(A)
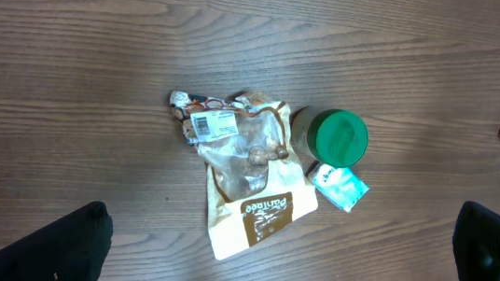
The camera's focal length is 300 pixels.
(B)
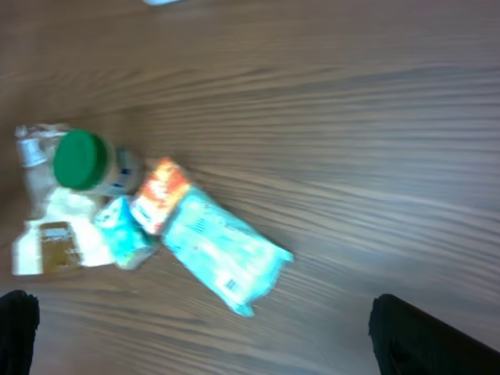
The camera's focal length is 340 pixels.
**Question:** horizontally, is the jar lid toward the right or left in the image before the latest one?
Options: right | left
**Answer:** right

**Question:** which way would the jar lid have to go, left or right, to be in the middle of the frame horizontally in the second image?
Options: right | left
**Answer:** right

